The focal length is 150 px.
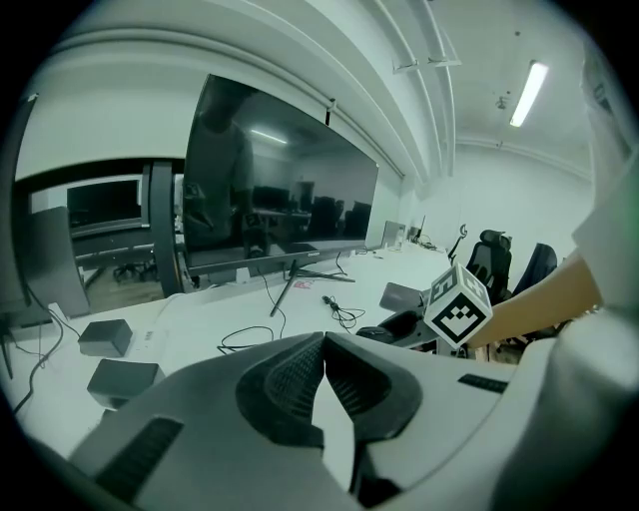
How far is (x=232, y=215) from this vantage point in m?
0.252

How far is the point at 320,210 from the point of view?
0.408 meters

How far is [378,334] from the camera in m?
0.257

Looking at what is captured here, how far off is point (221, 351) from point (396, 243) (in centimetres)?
146.7

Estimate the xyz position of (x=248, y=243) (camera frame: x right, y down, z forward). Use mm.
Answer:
(-150, -29, 291)

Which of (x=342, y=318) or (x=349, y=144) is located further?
(x=349, y=144)

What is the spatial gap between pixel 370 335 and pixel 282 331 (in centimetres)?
17.3

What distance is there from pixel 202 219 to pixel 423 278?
0.865 metres

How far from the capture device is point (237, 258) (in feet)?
0.928

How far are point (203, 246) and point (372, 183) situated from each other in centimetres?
60.8

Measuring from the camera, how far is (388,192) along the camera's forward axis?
1777 millimetres

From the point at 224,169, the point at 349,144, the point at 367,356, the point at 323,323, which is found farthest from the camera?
the point at 349,144

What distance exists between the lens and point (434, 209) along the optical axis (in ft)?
8.203

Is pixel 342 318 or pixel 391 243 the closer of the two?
pixel 342 318

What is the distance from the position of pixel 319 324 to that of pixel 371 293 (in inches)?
9.25

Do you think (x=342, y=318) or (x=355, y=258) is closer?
(x=342, y=318)

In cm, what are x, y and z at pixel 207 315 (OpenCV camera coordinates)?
(-24.8, 12.8, 27.0)

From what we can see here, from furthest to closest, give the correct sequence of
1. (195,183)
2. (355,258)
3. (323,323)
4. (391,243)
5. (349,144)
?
(391,243)
(355,258)
(349,144)
(323,323)
(195,183)

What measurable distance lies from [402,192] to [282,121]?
2427mm

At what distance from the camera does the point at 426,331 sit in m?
0.183

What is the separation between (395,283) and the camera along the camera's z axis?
56.4cm

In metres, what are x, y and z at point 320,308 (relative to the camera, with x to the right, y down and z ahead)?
(0.000, 0.131, 0.369)

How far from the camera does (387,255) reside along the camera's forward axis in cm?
107.5
